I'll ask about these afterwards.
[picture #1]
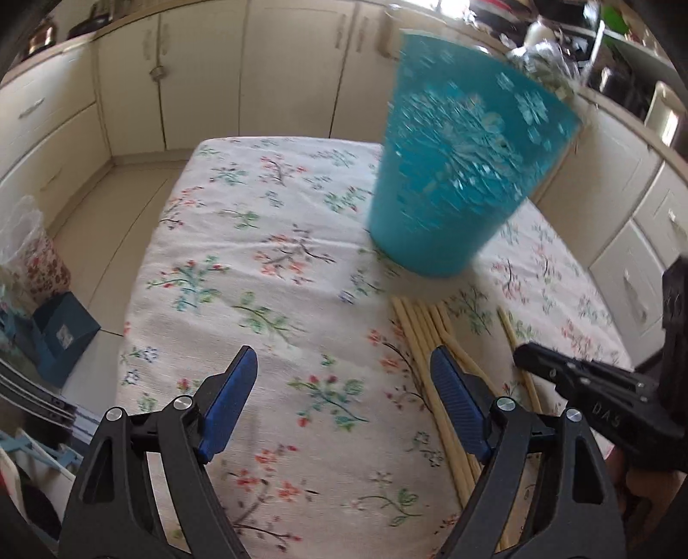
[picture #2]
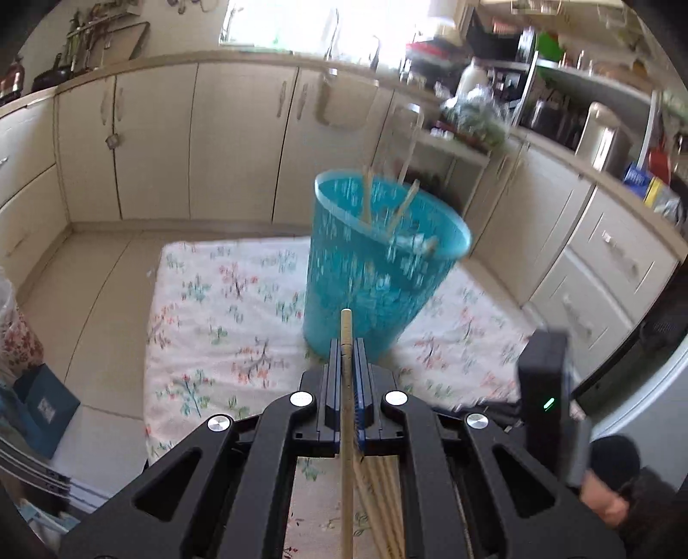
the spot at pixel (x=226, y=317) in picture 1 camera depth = 0.15 m
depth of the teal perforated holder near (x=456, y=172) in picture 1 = 0.13 m
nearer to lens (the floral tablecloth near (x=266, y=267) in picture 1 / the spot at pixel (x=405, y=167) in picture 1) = The spot at pixel (x=405, y=167) in picture 1
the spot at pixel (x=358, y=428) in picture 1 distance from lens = 0.12 m
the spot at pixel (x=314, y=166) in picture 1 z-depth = 0.27 m
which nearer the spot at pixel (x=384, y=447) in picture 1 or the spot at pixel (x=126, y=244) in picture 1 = The spot at pixel (x=384, y=447) in picture 1
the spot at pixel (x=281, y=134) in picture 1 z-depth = 0.92 m
